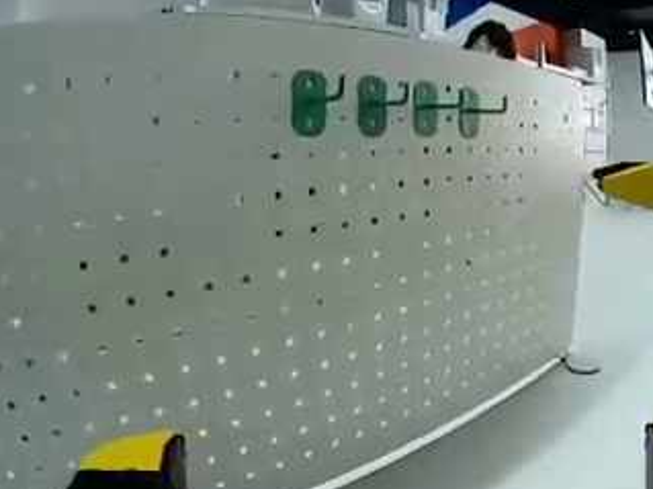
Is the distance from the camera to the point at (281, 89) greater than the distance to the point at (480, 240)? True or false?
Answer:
false
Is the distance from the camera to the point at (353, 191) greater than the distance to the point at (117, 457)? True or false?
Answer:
true
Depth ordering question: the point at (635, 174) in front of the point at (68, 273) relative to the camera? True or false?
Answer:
true
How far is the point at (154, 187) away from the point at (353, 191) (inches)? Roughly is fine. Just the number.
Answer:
5
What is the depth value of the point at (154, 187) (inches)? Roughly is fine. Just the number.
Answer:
10
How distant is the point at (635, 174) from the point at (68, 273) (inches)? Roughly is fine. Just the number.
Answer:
13
